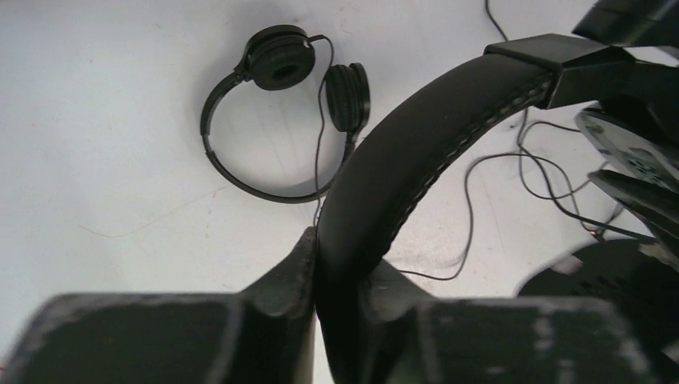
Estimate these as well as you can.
- Is the thin black headset located at (275, 65) further back in the scene than the padded headset located at (417, 153)?
= Yes.
- Pick the farther one: the surface at (194, 144) or the surface at (556, 42).
= surface at (194, 144)
- the surface at (519, 118) or the surface at (436, 101) nearer to camera
= surface at (436, 101)
- Judge whether the surface at (329, 58) lies more than 0.9 m away from the camera.
= No.
